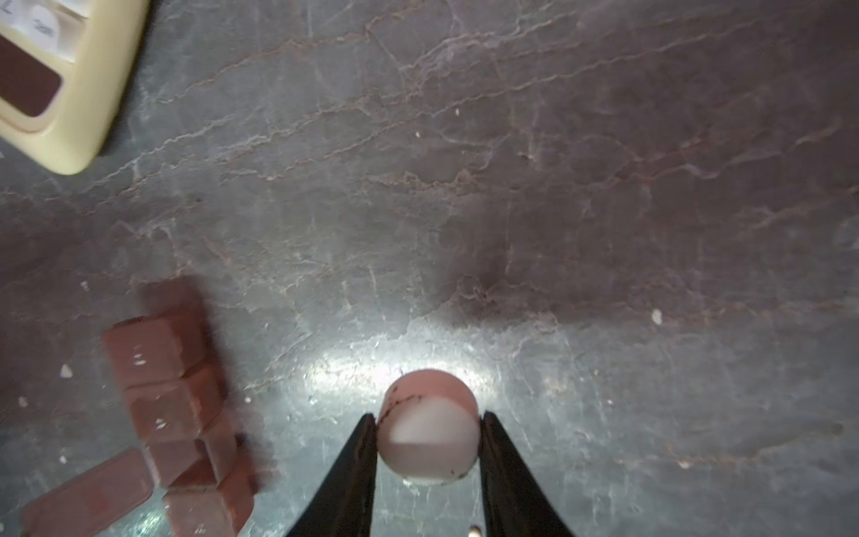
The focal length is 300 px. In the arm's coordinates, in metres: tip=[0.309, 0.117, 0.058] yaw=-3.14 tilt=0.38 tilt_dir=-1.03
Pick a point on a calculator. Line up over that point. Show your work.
Calculator: pixel (70, 43)
Where the gripper would land: (421, 433)
Error right in the image ≈ -0.153 m
Error up in the image ≈ 0.129 m
Image right, in the arm's axes = (cos(yaw), sin(yaw)) = (cos(-3.14), sin(-3.14)) = (-1.000, -0.002)
Image up, in the arm's axes = (-sin(yaw), cos(yaw)) = (0.002, -1.000)
Move = error right × image right + error up × image up = -0.153 × (-1.000, -0.002) + 0.129 × (0.002, -1.000) = (0.153, -0.129) m
Target = tip + move = (0.309, 0.117) + (0.153, -0.129) = (0.462, -0.012) m
Distance to move = √(0.153² + (-0.129)²) = 0.200 m
Already lined up (within 0.02 m)? 0.200 ≥ 0.02, so no
